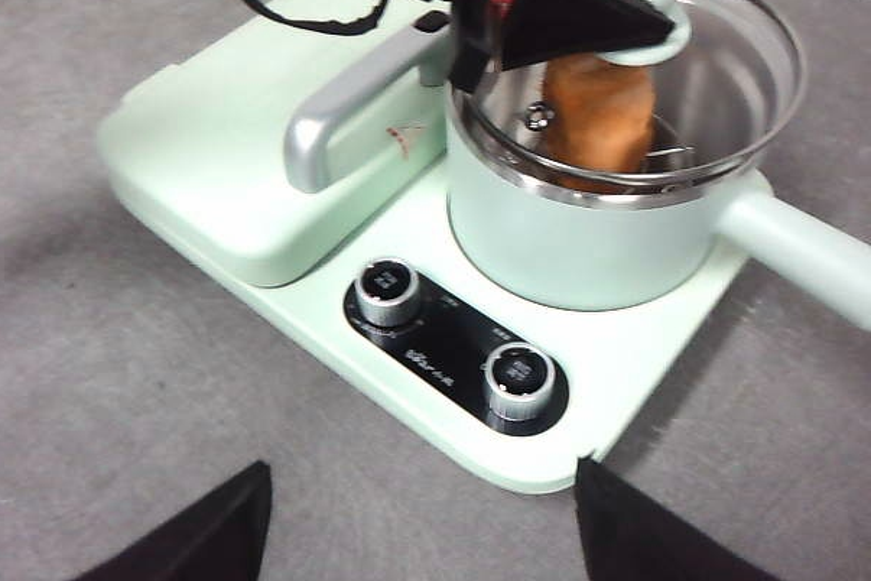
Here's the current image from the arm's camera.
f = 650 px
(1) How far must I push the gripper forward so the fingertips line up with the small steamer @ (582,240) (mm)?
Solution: 190 mm
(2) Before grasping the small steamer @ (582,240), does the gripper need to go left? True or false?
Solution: false
